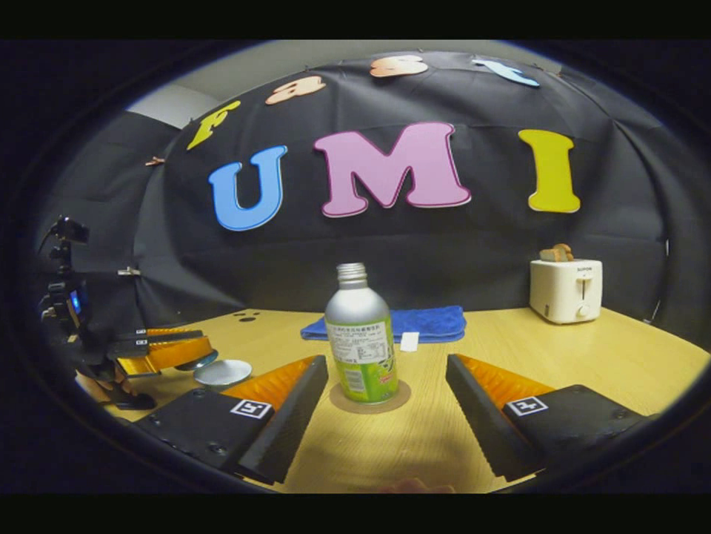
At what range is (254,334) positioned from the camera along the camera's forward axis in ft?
1.569

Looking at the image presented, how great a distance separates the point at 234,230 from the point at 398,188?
49.7 cm

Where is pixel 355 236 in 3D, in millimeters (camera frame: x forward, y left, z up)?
(553, 2, 86)

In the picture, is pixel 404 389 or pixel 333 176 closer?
pixel 404 389

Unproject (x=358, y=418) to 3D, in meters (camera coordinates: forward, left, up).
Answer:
(0.181, 0.003, -0.177)

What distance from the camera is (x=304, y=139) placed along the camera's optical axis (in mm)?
497

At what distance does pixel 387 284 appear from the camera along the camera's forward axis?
56.8 centimetres

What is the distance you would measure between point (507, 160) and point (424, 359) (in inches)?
22.25

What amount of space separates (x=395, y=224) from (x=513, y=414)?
1.667 feet

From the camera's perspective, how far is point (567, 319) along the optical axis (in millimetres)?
282

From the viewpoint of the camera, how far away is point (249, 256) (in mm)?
636

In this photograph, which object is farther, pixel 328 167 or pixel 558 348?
pixel 328 167

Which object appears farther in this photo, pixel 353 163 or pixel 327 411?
pixel 353 163

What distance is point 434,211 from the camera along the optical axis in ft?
1.602

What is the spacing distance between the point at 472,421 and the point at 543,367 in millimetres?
240

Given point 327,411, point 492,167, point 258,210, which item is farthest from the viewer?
point 258,210

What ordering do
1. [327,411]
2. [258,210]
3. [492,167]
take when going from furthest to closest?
[258,210] → [492,167] → [327,411]

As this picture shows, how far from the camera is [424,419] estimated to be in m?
0.165

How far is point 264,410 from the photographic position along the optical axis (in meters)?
0.066

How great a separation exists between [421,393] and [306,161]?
612 mm

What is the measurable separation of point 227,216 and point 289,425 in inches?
27.36

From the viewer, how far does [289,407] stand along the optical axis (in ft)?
0.248

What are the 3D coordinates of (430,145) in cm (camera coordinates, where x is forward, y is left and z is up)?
(43.7, -16.6, 33.8)
